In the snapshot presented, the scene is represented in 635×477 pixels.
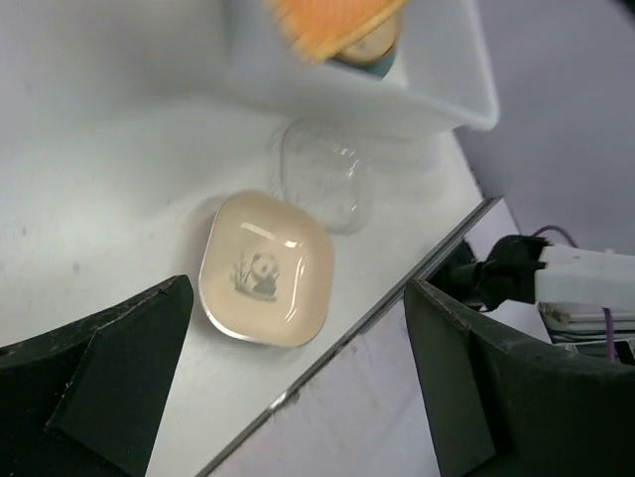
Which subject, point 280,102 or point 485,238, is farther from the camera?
point 485,238

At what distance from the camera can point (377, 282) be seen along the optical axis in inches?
20.34

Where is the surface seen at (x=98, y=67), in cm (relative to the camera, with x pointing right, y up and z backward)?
(-18.9, 15.6, -34.4)

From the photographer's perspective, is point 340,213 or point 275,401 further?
point 340,213

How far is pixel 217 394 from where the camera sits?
14.13 inches

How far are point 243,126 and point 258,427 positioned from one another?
1.031 ft

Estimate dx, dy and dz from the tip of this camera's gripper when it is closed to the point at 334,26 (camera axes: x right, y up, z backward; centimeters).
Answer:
(2.2, 15.8, -10.5)

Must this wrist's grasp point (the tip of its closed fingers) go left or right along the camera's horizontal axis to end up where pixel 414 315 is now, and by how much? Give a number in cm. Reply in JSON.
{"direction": "right", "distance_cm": 4.2}

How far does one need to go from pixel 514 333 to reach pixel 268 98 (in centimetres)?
39.6

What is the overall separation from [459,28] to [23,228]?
62.0 centimetres

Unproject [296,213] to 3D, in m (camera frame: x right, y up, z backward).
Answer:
(-0.015, 0.031, -0.420)

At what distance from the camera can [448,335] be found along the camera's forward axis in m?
0.100

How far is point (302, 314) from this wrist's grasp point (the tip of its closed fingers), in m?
0.273

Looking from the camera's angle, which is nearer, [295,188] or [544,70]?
[295,188]

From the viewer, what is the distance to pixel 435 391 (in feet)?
0.366

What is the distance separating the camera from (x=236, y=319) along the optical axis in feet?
1.235

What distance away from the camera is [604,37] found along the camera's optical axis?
1.877ft

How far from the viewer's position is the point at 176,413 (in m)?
0.333

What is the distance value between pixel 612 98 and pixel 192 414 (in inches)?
28.70

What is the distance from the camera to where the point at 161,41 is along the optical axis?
1.274 ft

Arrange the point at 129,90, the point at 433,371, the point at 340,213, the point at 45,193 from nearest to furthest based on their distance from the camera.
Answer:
the point at 433,371 → the point at 45,193 → the point at 129,90 → the point at 340,213

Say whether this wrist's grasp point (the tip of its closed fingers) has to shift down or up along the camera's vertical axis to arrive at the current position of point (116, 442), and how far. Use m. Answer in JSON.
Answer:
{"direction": "down", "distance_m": 0.033}

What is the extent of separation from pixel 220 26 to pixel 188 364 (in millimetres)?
365

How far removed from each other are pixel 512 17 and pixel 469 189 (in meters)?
0.286

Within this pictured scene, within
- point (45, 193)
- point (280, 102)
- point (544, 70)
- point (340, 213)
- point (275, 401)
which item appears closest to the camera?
point (45, 193)

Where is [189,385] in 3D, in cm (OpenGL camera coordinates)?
(-10.8, -12.7, -34.5)

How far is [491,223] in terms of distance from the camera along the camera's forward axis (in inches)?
28.74
